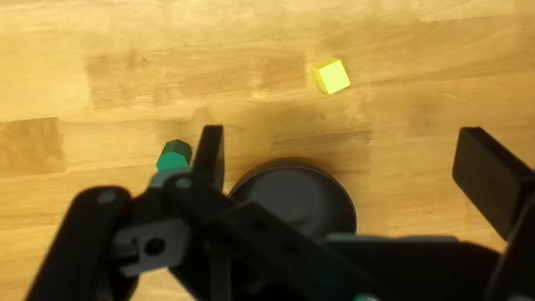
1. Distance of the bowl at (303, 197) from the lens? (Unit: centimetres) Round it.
59 centimeters
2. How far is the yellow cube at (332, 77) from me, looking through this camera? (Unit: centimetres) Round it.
52 centimeters
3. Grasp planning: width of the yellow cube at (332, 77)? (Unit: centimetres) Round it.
4 centimeters
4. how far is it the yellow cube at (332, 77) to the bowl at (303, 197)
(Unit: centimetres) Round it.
18 centimeters
